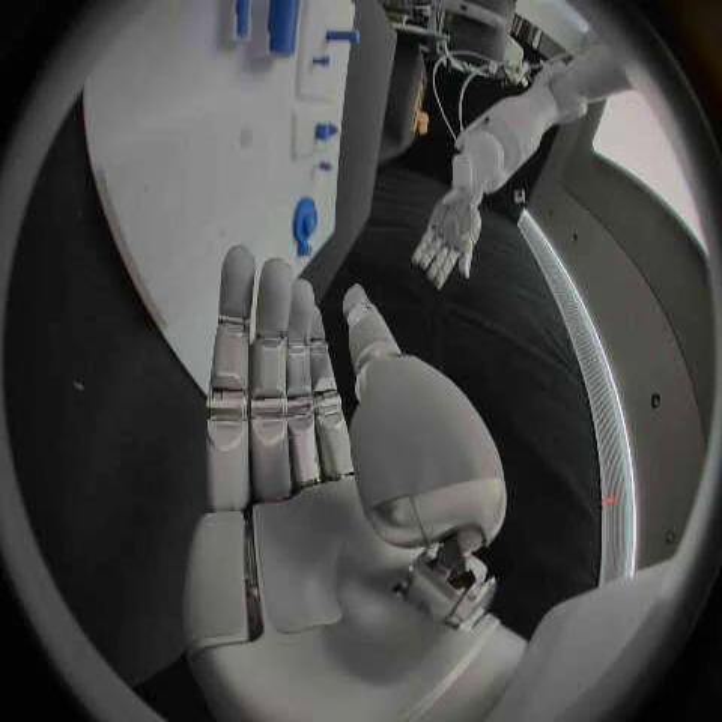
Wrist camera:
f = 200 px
What distance is the spot at pixel (295, 157) from the camera at (inches)? Round it. Answer in JSON. Answer: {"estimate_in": 8}
I'd like to know the distance between the spot at pixel (518, 400) and the spot at pixel (510, 334). I need it in inches. Round it. Answer in JSON. Answer: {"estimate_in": 16}
Camera-to-spot at pixel (277, 203) range (inches)? Round it. Answer in JSON. Answer: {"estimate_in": 8}
How much farther away does the spot at pixel (518, 400) sit than the spot at pixel (245, 160) (inches)? Round it. Answer in JSON. Answer: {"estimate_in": 28}
What is the true 3D distance from the spot at pixel (295, 157) to the spot at pixel (178, 418) (inches)? Round it. Answer in JSON. Answer: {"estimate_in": 11}
Looking at this photo, what's the depth of the spot at pixel (510, 334) (inches)? Round it. Answer in JSON. Answer: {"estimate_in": 42}
Which of the spot at pixel (178, 418) and the spot at pixel (402, 206) is the camera farther from? Answer in JSON. Answer: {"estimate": "spot at pixel (402, 206)"}
